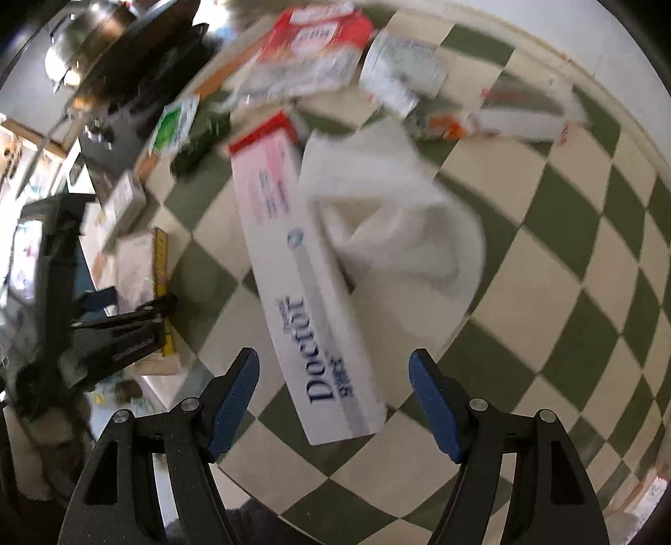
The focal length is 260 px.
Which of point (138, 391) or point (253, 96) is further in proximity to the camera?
point (138, 391)

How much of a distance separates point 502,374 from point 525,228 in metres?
0.116

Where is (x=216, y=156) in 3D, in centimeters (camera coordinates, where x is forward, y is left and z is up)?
(23.7, 13.2, 13.9)

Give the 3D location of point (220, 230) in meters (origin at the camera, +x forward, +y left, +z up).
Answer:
(0.221, 0.108, 0.049)

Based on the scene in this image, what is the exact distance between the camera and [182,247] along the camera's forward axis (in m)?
0.231

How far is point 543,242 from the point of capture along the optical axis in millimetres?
158

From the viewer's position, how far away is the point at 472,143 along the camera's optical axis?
0.588ft

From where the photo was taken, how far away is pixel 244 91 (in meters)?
0.241

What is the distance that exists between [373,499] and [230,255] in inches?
9.89

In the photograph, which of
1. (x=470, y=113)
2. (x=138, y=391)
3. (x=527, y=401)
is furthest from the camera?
(x=138, y=391)

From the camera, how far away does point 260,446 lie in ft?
0.616

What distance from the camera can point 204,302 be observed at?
217 millimetres

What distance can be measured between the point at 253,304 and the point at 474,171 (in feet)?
0.705

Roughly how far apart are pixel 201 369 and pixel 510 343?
10.44 inches

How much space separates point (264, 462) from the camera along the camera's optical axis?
0.607ft

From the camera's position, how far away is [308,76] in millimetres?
216

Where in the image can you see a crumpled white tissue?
[399,221]
